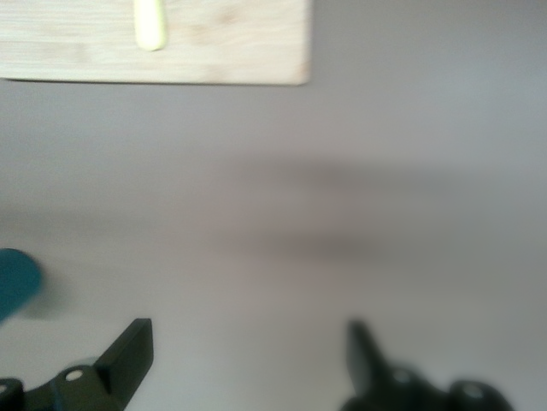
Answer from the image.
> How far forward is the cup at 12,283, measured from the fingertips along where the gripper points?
215 millimeters
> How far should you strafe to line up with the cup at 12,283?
Left 292 millimeters
